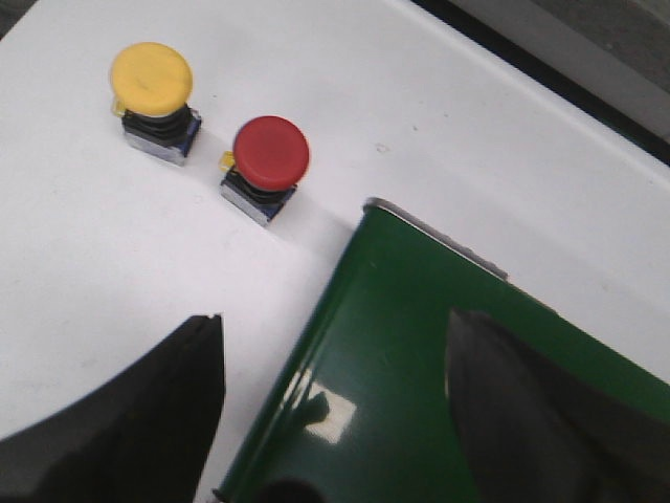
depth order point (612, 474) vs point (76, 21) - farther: point (76, 21)
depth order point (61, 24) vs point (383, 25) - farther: point (383, 25)
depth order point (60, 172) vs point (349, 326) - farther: point (60, 172)
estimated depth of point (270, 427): 23 centimetres
